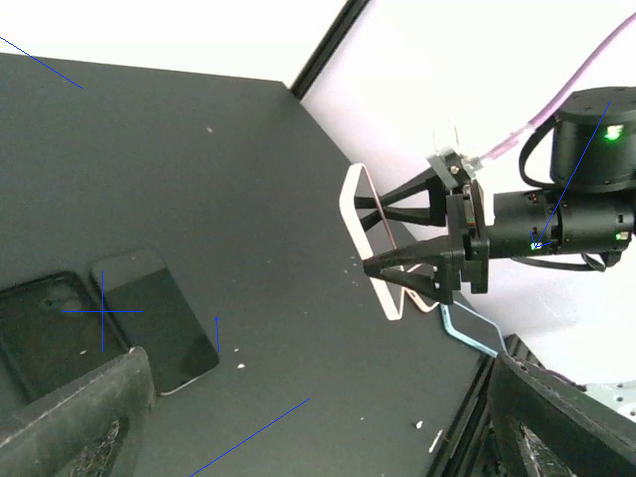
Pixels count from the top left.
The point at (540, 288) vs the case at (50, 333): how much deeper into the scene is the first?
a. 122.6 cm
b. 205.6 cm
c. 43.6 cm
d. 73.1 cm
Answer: c. 43.6 cm
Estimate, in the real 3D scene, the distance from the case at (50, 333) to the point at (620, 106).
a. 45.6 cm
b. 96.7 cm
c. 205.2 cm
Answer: a. 45.6 cm
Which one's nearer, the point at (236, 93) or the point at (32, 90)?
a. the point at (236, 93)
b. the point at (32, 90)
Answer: b. the point at (32, 90)
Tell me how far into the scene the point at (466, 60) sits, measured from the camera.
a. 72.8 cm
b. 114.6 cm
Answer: a. 72.8 cm
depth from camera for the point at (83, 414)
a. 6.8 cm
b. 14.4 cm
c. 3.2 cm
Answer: a. 6.8 cm
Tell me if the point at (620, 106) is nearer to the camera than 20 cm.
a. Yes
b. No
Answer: b. No
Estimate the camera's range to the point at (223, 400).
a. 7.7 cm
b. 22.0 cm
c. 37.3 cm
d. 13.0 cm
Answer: c. 37.3 cm
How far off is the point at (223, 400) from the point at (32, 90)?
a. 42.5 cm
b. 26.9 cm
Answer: a. 42.5 cm
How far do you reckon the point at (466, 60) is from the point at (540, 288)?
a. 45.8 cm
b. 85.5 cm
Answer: a. 45.8 cm
